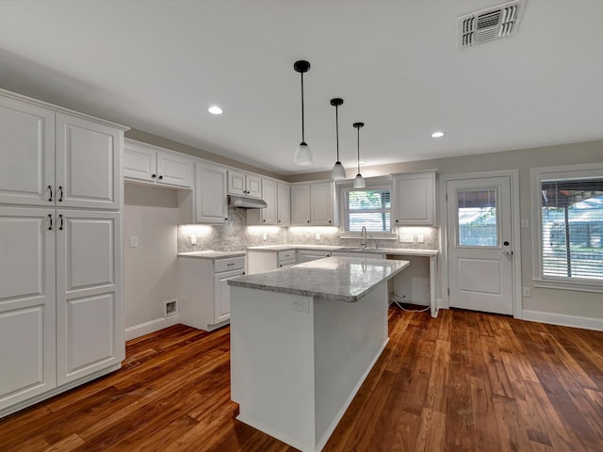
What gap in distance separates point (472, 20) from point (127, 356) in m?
3.76

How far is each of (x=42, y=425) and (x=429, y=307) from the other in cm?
444

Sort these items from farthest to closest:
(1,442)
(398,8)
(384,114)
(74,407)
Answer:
(384,114) > (74,407) > (1,442) > (398,8)

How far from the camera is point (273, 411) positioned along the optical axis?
5.64ft

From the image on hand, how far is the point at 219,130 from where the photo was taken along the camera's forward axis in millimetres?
3107

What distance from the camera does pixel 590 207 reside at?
3.47m

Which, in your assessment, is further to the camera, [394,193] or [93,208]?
[394,193]

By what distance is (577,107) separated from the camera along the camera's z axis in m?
2.53

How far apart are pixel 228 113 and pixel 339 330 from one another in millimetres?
2144

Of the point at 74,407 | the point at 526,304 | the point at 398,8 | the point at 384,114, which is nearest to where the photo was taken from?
the point at 398,8

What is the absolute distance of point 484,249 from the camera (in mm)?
4012

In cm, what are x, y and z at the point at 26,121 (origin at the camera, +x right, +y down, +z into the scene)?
(-190, -73, 193)

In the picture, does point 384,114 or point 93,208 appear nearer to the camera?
point 93,208

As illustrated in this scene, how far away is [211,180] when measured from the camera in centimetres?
376

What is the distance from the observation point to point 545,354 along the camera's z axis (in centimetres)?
276

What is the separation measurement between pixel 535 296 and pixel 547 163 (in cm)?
177

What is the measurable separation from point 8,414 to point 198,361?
4.16 feet

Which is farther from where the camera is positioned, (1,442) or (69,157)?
(69,157)

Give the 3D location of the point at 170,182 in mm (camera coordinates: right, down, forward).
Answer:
(-1533, -511, 3252)

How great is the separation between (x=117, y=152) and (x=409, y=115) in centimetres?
271

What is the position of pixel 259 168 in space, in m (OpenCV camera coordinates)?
(-0.75, -1.03, 4.97)

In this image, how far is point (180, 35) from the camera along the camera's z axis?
1.57 metres

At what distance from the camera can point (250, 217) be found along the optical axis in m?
4.65
